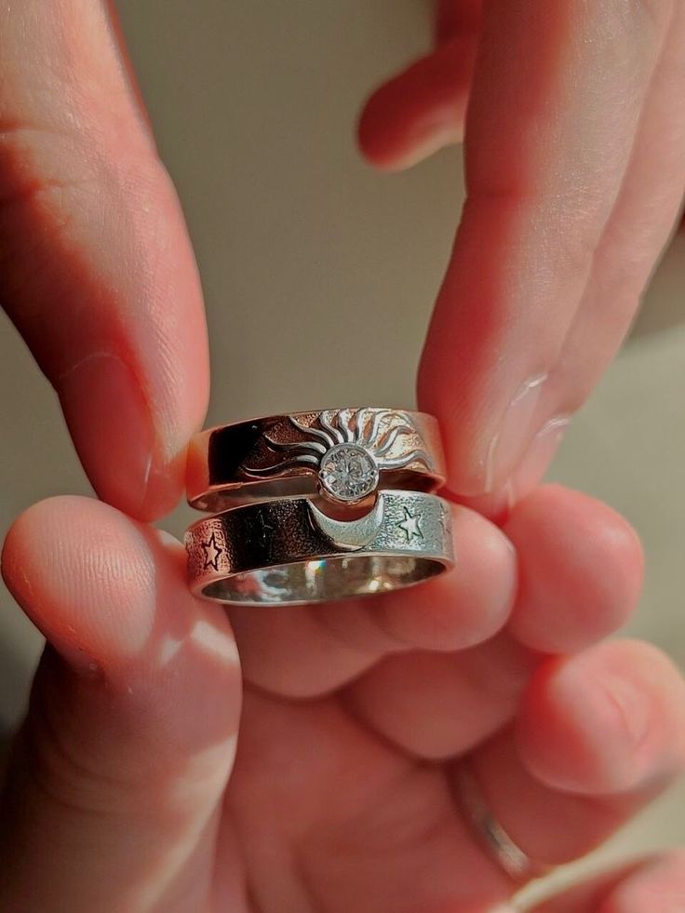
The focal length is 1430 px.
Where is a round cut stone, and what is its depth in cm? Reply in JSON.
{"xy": [348, 472], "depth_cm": 11.5}
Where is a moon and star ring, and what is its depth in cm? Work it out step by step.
Pixel: (317, 507)
Edge pixels: (189, 528), (440, 483)
Apparent span = sqrt((440 - 189)**2 + (528 - 483)**2) = 255 px
Actual span ~ 2.1 cm
Depth = focal length * actual span / apparent span = 1430 * 2.1 / 255 = 11.8 cm
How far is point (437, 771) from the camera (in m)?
0.155
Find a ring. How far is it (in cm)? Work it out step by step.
Pixel: (317, 550)
Edge pixels: (189, 561), (449, 537)
Apparent span = sqrt((449 - 189)**2 + (561 - 537)**2) = 261 px
Actual span ~ 2.1 cm
Depth = focal length * actual span / apparent span = 1430 * 2.1 / 261 = 11.5 cm
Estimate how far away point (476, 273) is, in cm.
12.6
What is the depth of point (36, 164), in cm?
11.4
